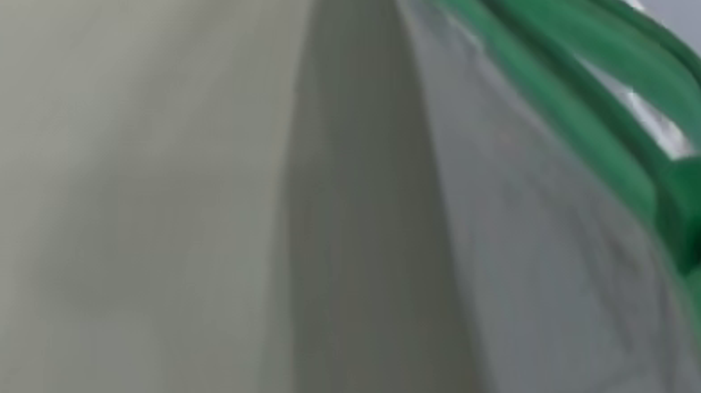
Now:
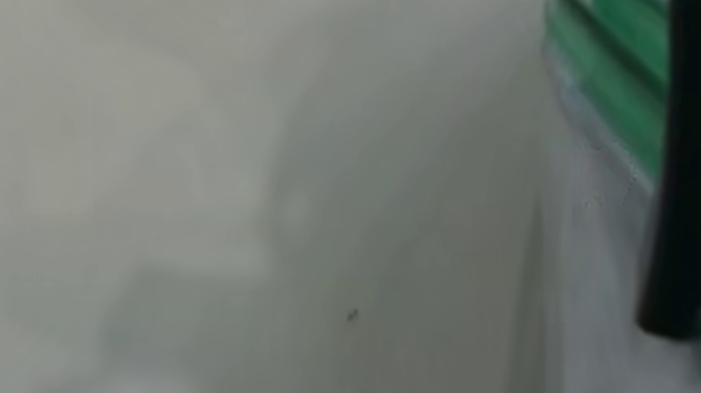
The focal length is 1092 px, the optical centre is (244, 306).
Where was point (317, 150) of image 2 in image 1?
out of view
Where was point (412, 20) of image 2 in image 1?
out of view
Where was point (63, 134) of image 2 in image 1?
out of view
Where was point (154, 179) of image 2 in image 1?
out of view
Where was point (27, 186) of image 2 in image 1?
out of view
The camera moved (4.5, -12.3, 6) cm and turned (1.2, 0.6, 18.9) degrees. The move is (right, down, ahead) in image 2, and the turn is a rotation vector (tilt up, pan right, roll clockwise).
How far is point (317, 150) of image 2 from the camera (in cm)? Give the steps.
Match in image 1: out of view, so can't triangulate
Estimated depth ≈ 28.1 cm
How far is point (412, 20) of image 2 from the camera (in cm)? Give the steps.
Match in image 1: out of view, so can't triangulate
Estimated depth ≈ 30.4 cm
